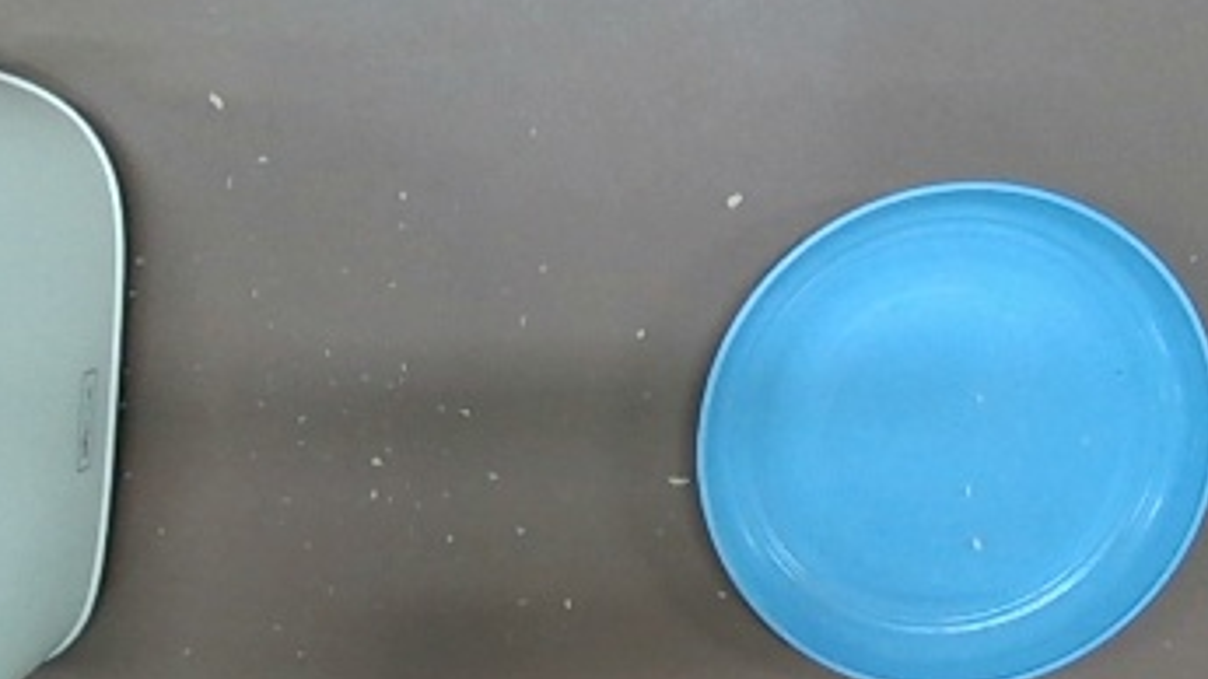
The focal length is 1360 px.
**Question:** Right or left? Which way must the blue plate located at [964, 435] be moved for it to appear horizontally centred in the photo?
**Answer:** left

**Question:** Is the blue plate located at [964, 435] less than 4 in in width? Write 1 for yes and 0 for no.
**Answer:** 0

